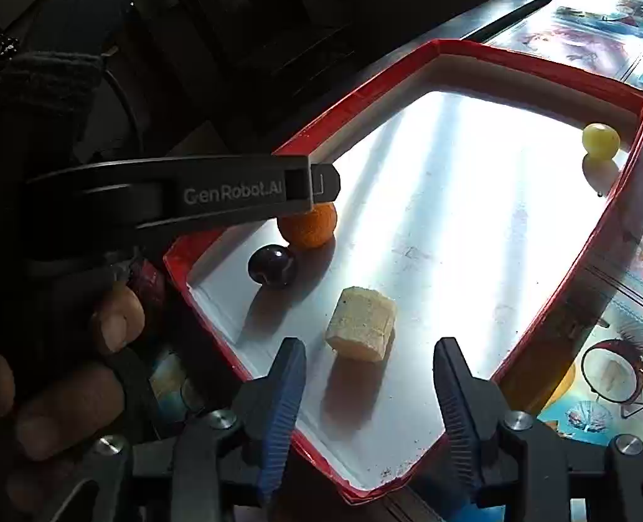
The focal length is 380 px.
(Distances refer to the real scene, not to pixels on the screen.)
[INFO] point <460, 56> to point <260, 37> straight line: 58.4 inches
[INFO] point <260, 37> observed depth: 57.9 inches
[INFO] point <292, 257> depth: 8.5 inches
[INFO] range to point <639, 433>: 4.2 inches
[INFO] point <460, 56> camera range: 11.3 inches
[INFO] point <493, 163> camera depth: 8.7 inches
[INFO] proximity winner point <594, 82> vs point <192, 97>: point <594, 82>
